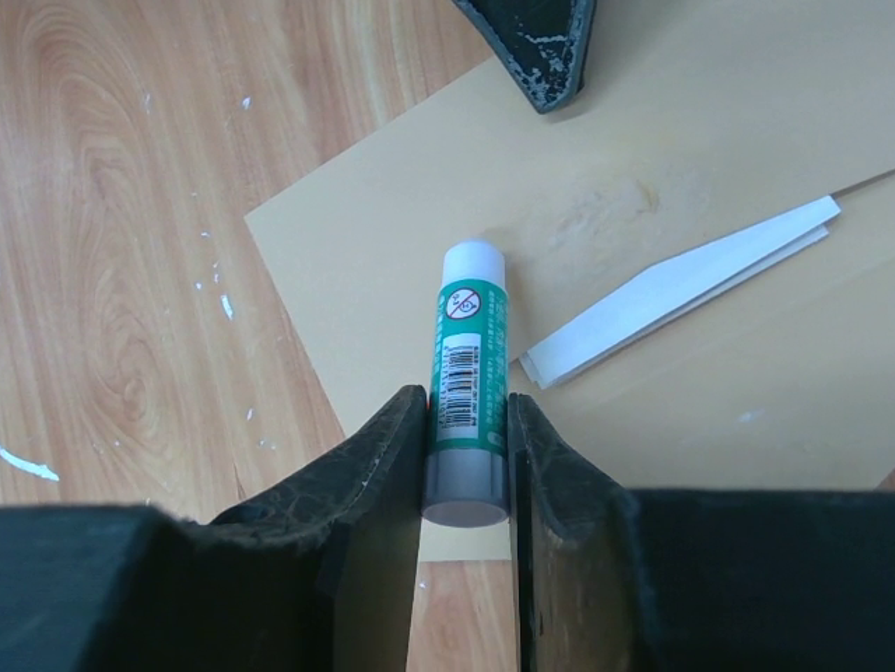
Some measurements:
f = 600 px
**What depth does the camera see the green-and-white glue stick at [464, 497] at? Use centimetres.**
12.4 cm

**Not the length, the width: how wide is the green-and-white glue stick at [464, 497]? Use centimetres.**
1.8 cm

